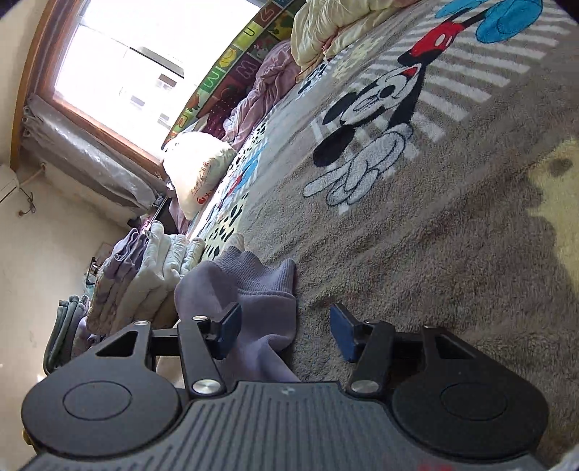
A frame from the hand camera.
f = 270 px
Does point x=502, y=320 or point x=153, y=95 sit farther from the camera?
point x=153, y=95
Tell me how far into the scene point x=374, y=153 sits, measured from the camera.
~0.207 metres
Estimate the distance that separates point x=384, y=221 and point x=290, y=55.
~1.132 metres
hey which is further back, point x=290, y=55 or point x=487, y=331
point x=290, y=55
